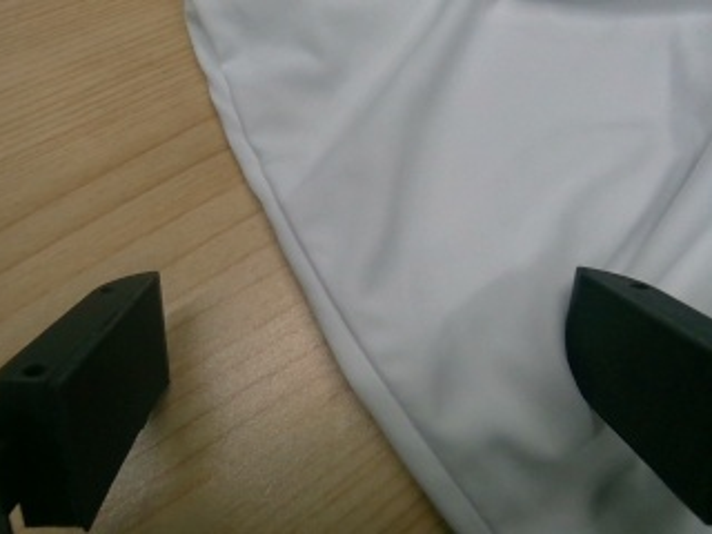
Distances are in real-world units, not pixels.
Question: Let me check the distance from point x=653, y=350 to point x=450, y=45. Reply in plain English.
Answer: My estimate is 9.7 cm.

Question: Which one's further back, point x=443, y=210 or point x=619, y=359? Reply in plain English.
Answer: point x=443, y=210

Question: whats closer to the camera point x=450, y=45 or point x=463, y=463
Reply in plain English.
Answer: Point x=463, y=463 is closest.

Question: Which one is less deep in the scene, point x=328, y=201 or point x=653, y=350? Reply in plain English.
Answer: Should be point x=653, y=350.

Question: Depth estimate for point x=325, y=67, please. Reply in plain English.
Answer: Its depth is about 13.0 cm.

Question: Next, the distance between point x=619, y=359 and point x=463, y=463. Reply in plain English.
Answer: roughly 3.6 cm

